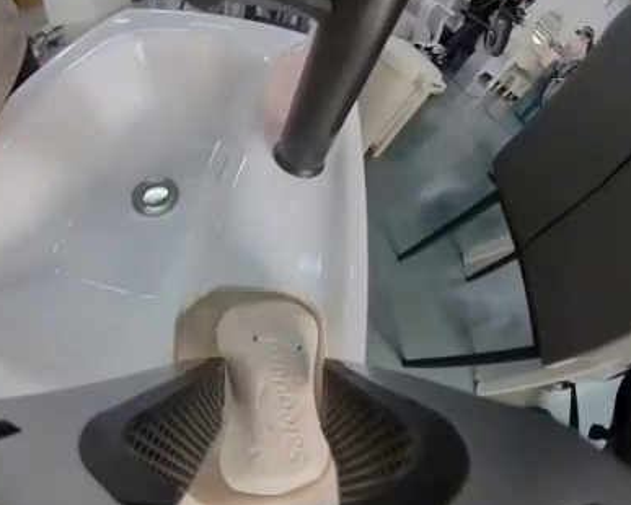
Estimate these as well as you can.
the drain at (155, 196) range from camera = 24.8cm.
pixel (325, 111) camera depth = 14.5cm.
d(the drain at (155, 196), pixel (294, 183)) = 18.1cm.
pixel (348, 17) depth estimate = 9.5cm.
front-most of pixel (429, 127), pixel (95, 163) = Pixel (95, 163).
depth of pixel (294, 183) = 19.3cm.
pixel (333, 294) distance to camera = 16.0cm.
